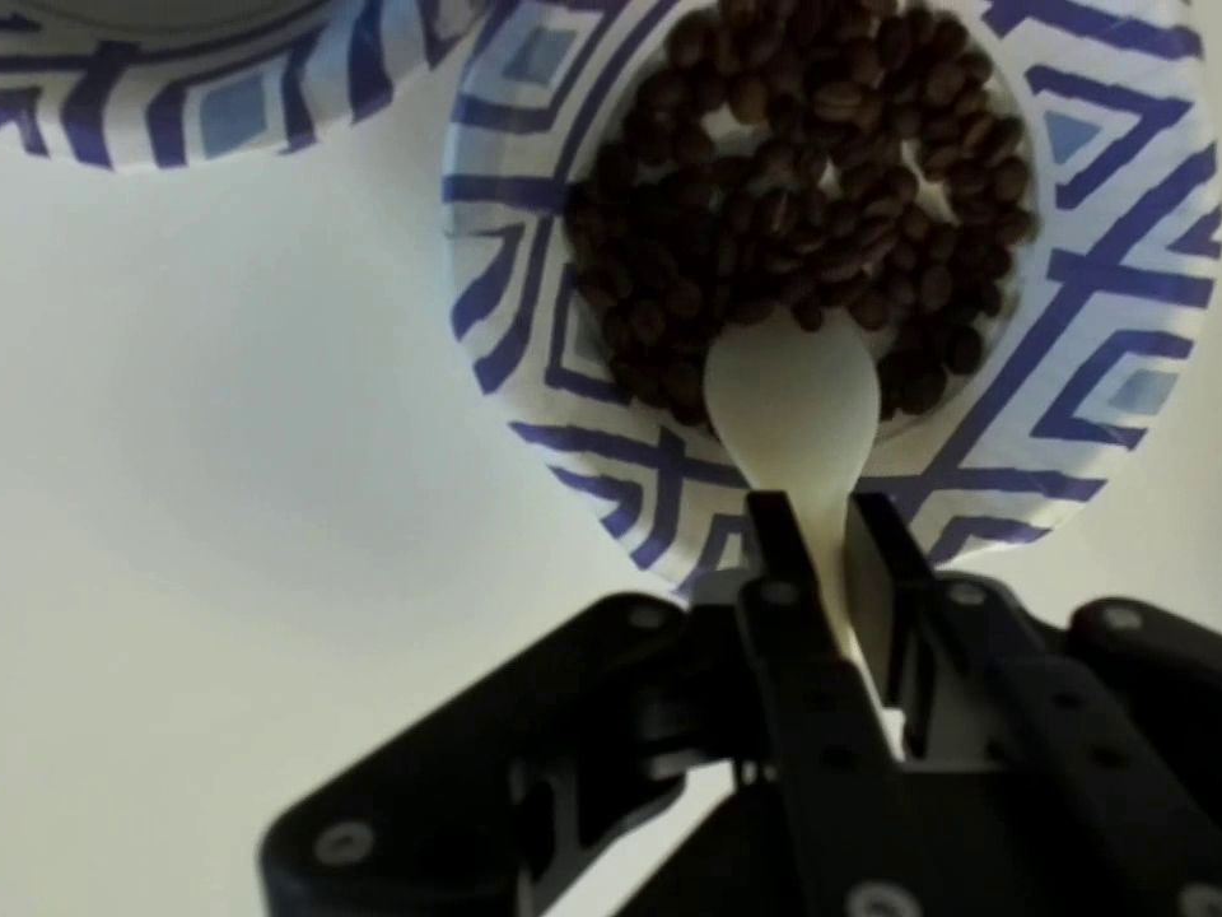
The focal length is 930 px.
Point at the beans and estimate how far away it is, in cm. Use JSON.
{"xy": [798, 191], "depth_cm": 19.0}
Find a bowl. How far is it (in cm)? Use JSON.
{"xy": [1123, 294], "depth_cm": 18.4}
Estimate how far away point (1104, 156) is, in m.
0.180
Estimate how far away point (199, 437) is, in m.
0.193
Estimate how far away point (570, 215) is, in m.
0.180
